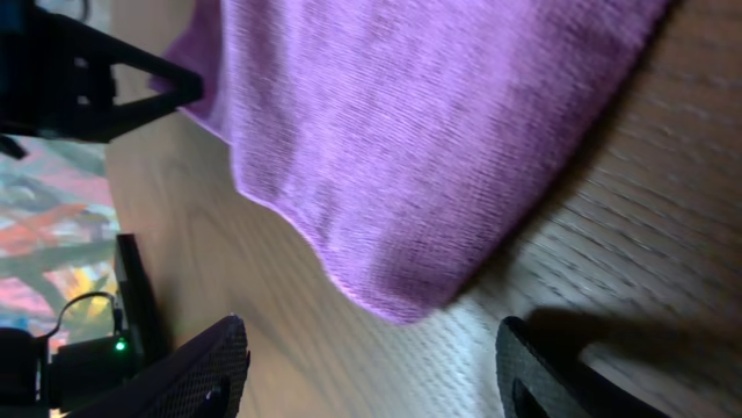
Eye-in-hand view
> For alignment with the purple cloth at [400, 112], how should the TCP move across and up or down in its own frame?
right 0.4 inches, then up 1.9 inches
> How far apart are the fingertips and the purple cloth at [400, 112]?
2.8 inches
